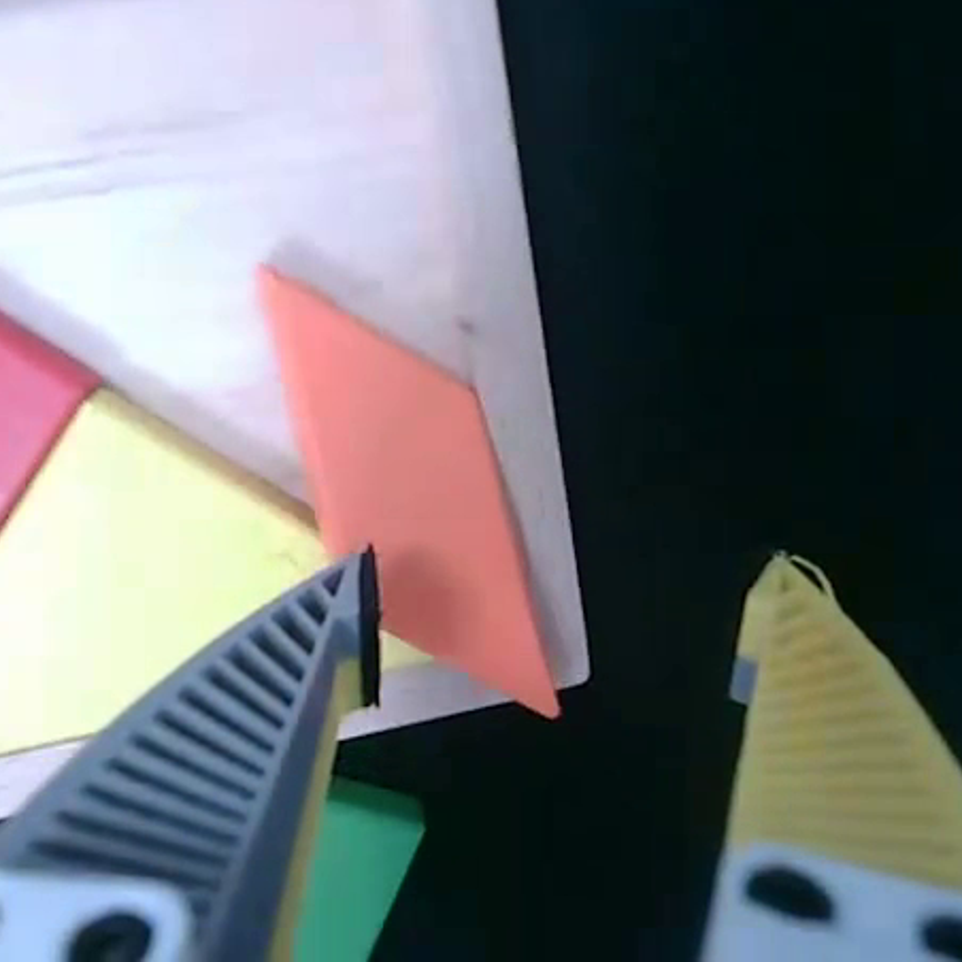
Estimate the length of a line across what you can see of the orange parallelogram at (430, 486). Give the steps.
True size ≈ 2.8 cm
Edges: (317, 515), (498, 469)
Size in the image = √((498 - 317)² + (515 - 469)²) = 187 px
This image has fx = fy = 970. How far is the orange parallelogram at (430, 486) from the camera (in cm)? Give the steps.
Distance from the camera = focal length · true size / size in the image = 970 · 2.8 / 187 = 14.5 cm
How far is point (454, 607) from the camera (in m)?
0.146
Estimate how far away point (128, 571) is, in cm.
14.0
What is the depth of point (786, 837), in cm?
8.0
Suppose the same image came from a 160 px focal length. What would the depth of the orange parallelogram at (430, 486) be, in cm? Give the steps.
Distance from the camera = focal length · true size / size in the image = 160 · 2.8 / 187 = 2.4 cm
